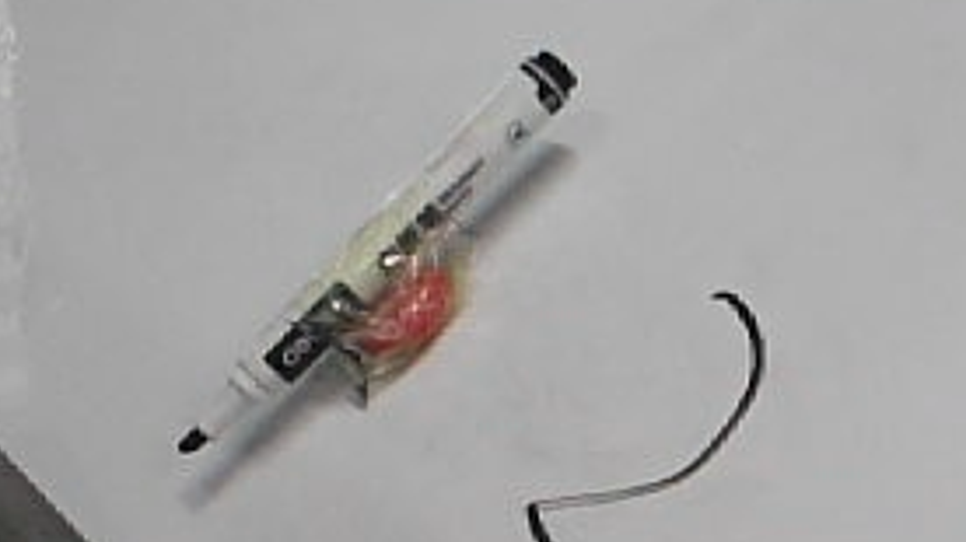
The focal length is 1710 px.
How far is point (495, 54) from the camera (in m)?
0.50
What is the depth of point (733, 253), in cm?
40.9
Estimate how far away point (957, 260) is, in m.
0.38
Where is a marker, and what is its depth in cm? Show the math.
Location: (505, 124)
Opposite edges: (187, 451), (565, 67)
Size in the image = sqrt((565 - 187)^2 + (451 - 67)^2) = 539 px
Real size ≈ 13.5 cm
Distance from the camera = focal length * real size / size in the image = 1710 * 13.5 / 539 = 42.8 cm
